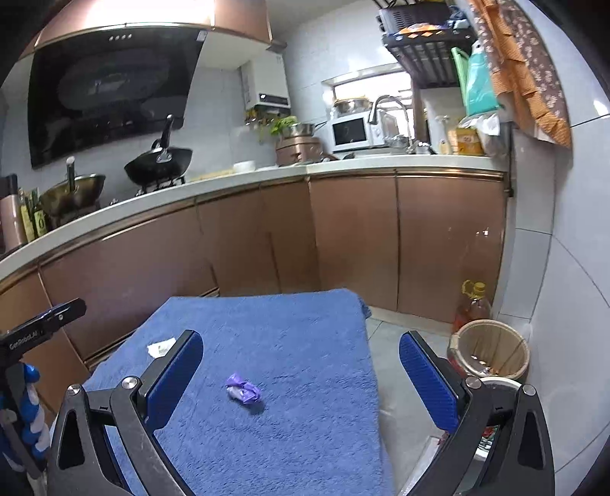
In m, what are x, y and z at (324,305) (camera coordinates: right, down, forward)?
(0.054, 0.091, 0.539)

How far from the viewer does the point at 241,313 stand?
553mm

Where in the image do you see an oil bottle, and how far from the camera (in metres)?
(473, 301), 0.706 metres

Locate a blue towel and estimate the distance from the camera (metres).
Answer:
[290,317], 0.517 metres

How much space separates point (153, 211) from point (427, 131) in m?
1.444

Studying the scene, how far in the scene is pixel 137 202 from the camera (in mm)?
542

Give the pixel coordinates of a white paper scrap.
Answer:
(162,347)

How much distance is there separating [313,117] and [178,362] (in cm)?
181.7

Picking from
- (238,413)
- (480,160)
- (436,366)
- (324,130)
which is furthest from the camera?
(324,130)

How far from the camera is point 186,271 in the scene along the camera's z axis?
0.718m

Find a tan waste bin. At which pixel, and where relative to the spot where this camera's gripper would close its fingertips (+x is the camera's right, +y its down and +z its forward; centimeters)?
(492, 347), offset (66.6, 24.8, 45.4)

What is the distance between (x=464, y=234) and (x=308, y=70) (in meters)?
1.585

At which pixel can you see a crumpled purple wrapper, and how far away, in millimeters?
[244, 393], 297 millimeters

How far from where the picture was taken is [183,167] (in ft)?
2.777

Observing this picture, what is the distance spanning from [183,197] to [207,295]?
0.352 metres

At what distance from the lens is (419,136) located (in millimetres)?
1094

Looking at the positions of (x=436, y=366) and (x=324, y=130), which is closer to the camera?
(x=436, y=366)

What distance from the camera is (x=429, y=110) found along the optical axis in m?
0.996

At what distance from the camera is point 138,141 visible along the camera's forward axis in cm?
88.8

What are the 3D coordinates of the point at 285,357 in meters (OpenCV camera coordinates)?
(-0.028, 0.163, 0.399)

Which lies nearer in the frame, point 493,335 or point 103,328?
point 103,328

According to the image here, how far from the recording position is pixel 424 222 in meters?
0.827
